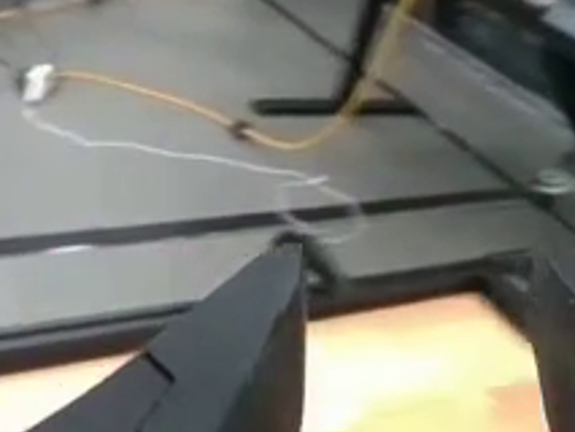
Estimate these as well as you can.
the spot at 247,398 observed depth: 75 mm
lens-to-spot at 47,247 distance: 2339 mm
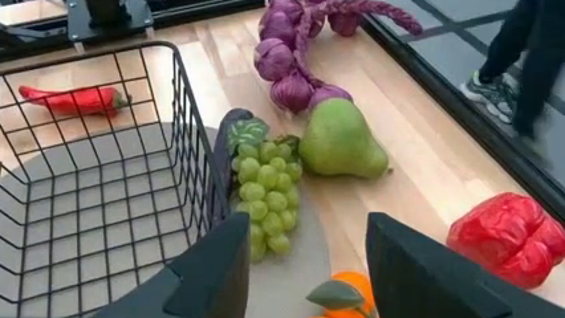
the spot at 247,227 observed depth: 97 mm
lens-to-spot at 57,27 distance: 662 mm
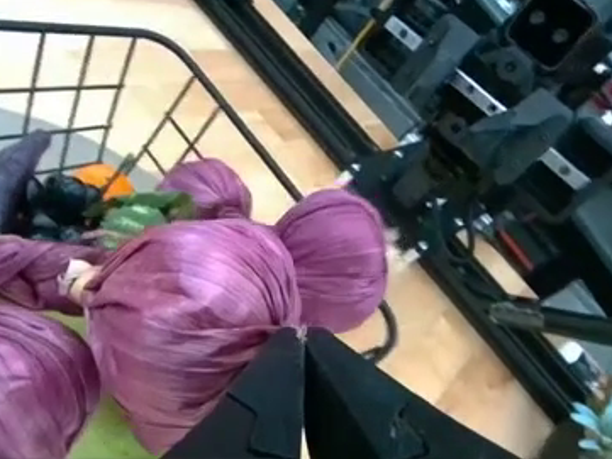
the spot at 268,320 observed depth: 122 mm
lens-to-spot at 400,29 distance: 424 mm
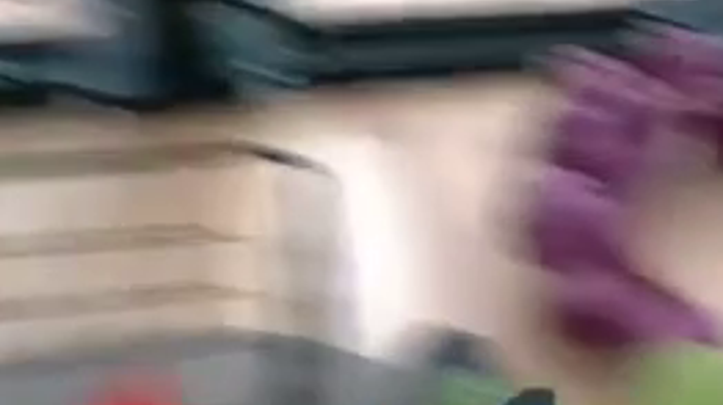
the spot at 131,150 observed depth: 587 mm
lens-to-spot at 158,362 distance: 441 mm
